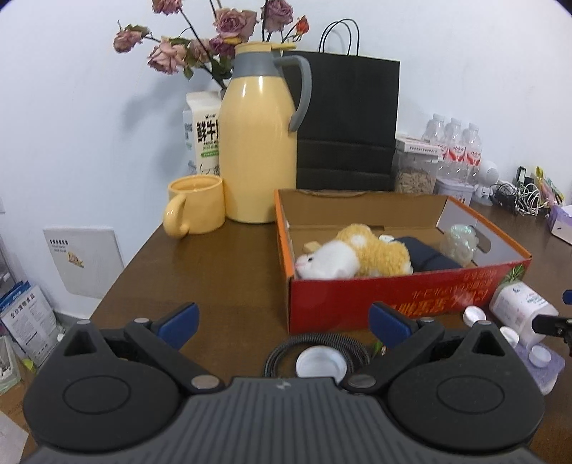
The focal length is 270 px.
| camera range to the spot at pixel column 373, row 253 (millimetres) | 291 |
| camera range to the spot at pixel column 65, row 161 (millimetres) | 654 |
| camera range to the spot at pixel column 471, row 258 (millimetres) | 324 |
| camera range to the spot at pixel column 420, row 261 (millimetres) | 306 |
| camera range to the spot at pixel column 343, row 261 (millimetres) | 282 |
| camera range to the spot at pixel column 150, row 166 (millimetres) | 677 |
